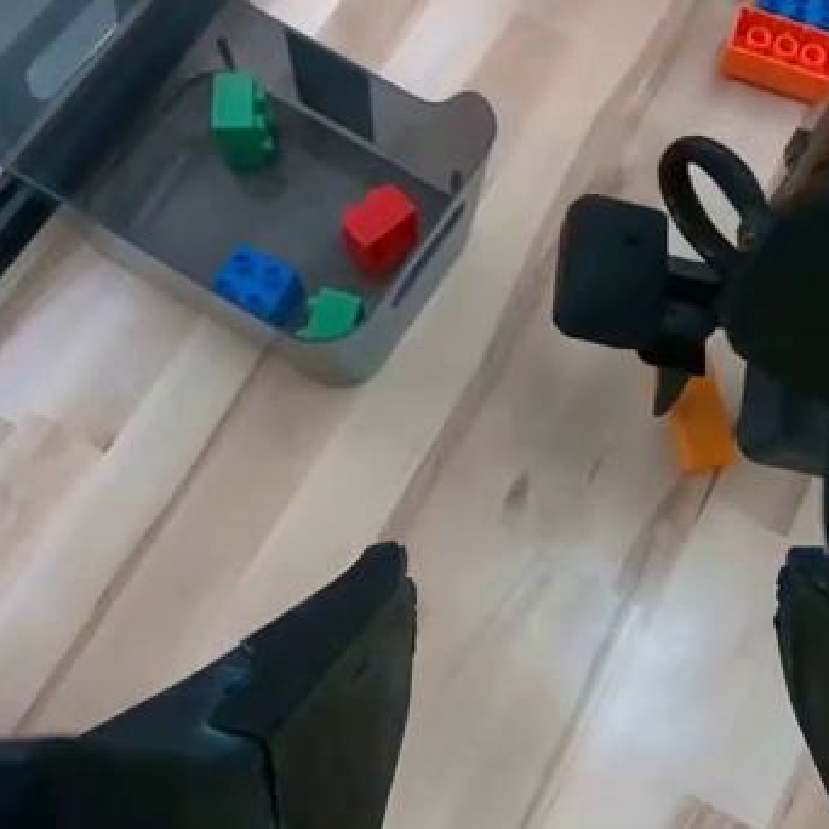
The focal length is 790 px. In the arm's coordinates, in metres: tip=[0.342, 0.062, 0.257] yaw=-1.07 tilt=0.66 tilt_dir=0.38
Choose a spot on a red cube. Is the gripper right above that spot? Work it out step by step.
Red cube: at (384, 216)
Where the gripper would land: (498, 657)
Error right in the image ≈ -0.058 m
Error up in the image ≈ 0.202 m
Image right, in the arm's axes = (cos(yaw), sin(yaw)) = (cos(-1.07), sin(-1.07)) = (0.480, -0.877)
Image up, in the arm's axes = (-sin(yaw), cos(yaw)) = (0.877, 0.480)
Move = error right × image right + error up × image up = -0.058 × (0.480, -0.877) + 0.202 × (0.877, 0.480) = (0.149, 0.148) m
Target = tip + move = (0.342, 0.062) + (0.149, 0.148) = (0.491, 0.210) m
Length of the move = √(0.149² + 0.148²) = 0.210 m
Lined up (within 0.02 m)? 0.210 ≥ 0.02, so no
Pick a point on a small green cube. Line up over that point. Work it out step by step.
Small green cube: at (238, 107)
Where the gripper would land: (498, 657)
Error right in the image ≈ -0.132 m
Error up in the image ≈ 0.257 m
Image right, in the arm's axes = (cos(yaw), sin(yaw)) = (cos(-1.07), sin(-1.07)) = (0.480, -0.877)
Image up, in the arm's axes = (-sin(yaw), cos(yaw)) = (0.877, 0.480)
Move = error right × image right + error up × image up = -0.132 × (0.480, -0.877) + 0.257 × (0.877, 0.480) = (0.162, 0.239) m
Target = tip + move = (0.342, 0.062) + (0.162, 0.239) = (0.504, 0.301) m
Length of the move = √(0.162² + 0.239²) = 0.289 m
Already lined up (within 0.02 m)? 0.289 ≥ 0.02, so no
